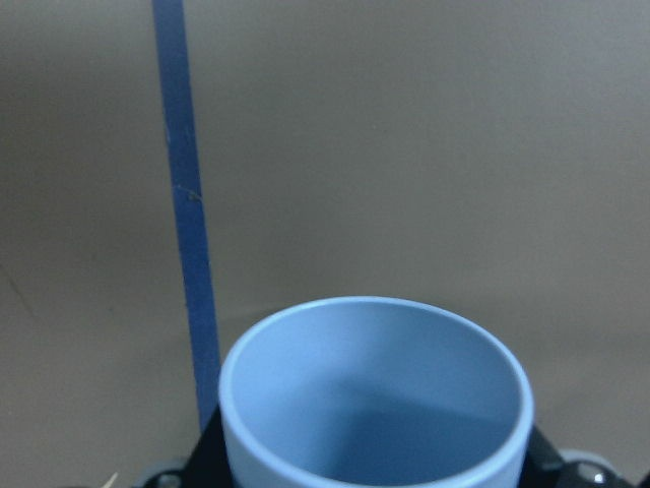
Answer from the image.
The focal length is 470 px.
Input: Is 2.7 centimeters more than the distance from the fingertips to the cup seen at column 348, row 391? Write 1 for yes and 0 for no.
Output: 1
